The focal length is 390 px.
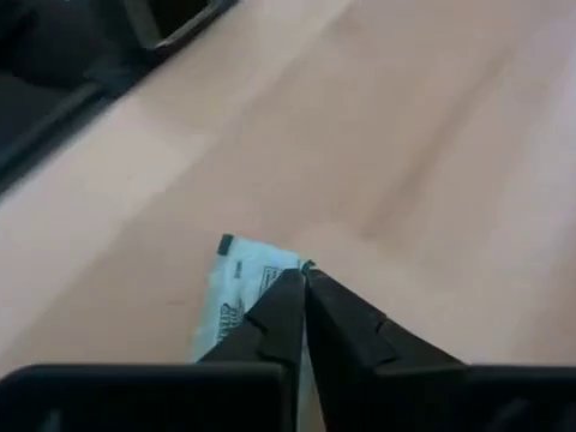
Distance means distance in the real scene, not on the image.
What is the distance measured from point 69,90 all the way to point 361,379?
0.162m

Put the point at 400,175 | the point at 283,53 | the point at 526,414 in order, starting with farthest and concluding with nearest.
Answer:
1. the point at 283,53
2. the point at 400,175
3. the point at 526,414

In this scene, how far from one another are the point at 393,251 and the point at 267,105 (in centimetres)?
7.6

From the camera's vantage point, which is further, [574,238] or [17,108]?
[17,108]

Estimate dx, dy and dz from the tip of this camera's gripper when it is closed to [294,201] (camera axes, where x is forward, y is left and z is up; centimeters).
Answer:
(2.5, 0.2, 2.4)

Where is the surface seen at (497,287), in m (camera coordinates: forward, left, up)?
(0.121, -0.064, -0.022)

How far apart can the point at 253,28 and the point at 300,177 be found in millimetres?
86

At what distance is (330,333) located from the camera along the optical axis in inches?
3.08

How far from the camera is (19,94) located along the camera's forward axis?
0.157m

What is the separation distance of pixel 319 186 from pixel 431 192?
0.038 metres

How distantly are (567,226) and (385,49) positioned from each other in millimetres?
99

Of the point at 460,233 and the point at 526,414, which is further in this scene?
the point at 460,233

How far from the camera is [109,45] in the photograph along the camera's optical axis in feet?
0.515

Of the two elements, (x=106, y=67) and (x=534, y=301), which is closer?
(x=534, y=301)

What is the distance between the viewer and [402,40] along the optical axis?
0.175 meters

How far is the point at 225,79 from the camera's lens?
16.2 cm

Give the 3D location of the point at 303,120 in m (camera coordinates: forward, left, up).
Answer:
(0.152, -0.006, 0.037)

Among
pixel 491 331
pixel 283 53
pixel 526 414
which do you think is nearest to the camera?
pixel 526 414

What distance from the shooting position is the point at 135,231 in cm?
12.8

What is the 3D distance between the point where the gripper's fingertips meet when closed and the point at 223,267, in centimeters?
2.5

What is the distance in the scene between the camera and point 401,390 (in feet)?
0.160

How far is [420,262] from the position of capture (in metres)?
0.124

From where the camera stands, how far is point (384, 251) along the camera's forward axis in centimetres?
12.6

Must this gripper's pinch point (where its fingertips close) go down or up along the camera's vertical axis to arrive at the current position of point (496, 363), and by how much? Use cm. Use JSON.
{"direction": "down", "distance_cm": 2.2}

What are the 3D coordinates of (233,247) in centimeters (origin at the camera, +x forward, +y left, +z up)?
(12.0, 1.7, -1.0)

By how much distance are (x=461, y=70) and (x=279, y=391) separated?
0.169 m

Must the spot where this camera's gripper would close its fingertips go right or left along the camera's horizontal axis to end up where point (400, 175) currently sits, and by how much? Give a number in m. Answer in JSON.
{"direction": "right", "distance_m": 0.036}
